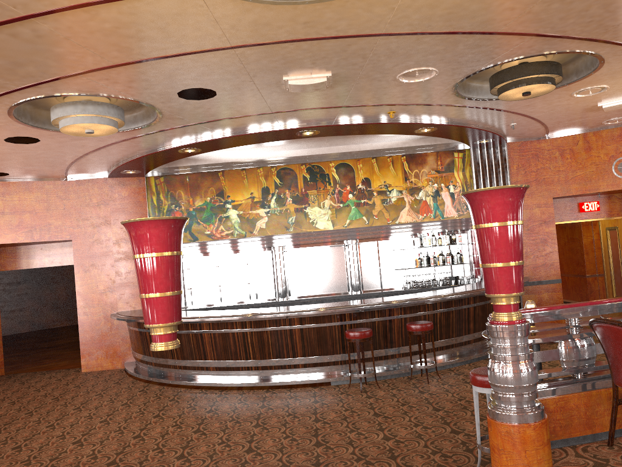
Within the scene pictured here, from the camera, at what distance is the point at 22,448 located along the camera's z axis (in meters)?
5.66

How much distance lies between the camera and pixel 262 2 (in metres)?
3.90

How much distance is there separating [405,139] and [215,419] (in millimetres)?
6413

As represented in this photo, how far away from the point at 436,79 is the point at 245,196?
16.8 ft

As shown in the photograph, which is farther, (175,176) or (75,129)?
(175,176)

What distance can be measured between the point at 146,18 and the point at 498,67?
4.30m

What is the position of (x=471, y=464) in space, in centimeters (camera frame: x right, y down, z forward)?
(126, 175, 423)

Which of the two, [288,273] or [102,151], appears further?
[288,273]

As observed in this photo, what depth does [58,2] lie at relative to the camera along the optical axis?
367 centimetres

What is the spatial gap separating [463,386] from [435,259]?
4.07 meters

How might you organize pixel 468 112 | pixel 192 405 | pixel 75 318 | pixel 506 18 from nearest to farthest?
pixel 506 18 → pixel 192 405 → pixel 468 112 → pixel 75 318

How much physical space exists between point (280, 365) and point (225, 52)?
4.31m

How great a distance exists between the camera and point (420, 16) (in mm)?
4406

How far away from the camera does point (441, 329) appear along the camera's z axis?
7.77m

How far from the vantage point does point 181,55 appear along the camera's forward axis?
4.75 m

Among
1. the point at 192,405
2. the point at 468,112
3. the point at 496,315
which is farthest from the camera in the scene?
the point at 468,112

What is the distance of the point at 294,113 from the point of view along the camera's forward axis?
698cm

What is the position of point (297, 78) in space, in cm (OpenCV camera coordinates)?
(-14, -168, 558)

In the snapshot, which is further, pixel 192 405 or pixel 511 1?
pixel 192 405

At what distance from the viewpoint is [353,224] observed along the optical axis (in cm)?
1034

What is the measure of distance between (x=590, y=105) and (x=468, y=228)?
10.3 ft

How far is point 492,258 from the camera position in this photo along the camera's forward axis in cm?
304

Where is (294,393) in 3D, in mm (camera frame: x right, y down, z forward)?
(-217, 1970, 6982)
